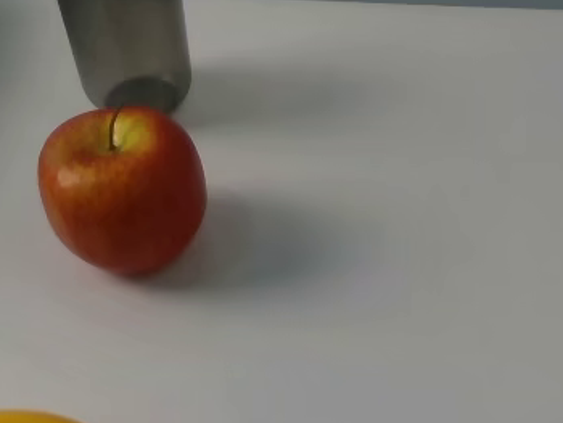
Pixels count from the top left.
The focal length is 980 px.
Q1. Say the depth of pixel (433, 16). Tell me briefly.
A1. Depth: 64.9 cm.

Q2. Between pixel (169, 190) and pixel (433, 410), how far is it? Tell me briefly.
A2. Around 16.0 cm, point to point.

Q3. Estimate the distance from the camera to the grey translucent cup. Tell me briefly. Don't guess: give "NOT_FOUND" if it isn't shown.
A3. About 53.5 cm from the camera.

